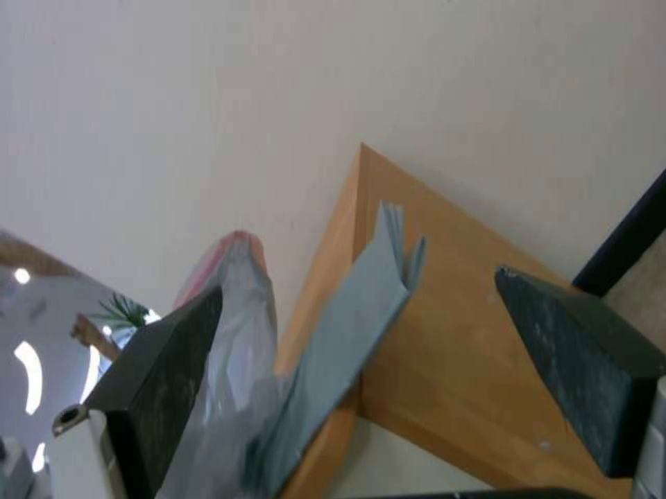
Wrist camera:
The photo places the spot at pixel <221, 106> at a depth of 488 millimetres.
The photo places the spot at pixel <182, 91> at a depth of 486 millimetres.
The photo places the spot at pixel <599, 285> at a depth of 527 millimetres.
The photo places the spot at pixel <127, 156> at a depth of 532 millimetres.
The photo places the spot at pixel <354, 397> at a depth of 193 millimetres.
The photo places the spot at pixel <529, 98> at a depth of 444 millimetres.
